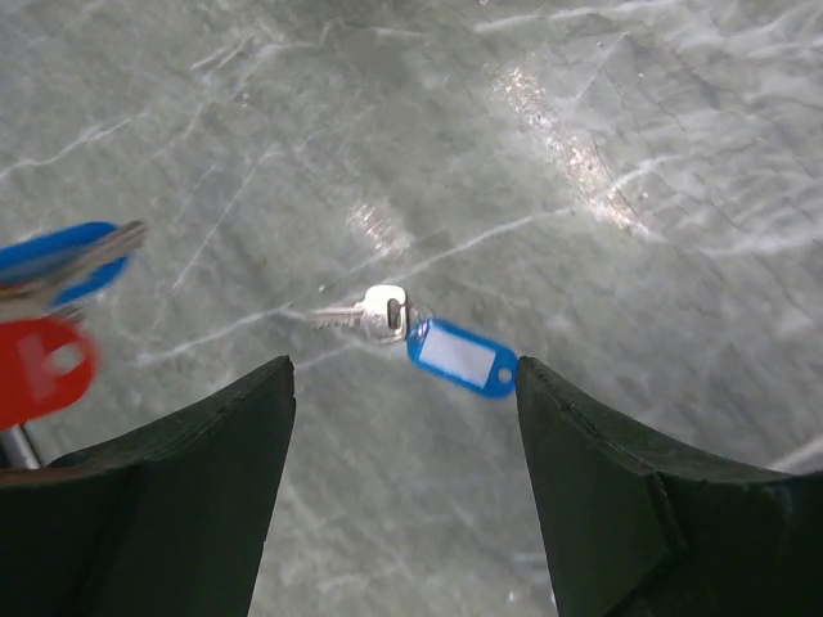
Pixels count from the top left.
(1) Say how far the tool tip is from the blue tag at (x=476, y=363).
Solution: Approximately 0.061 m.
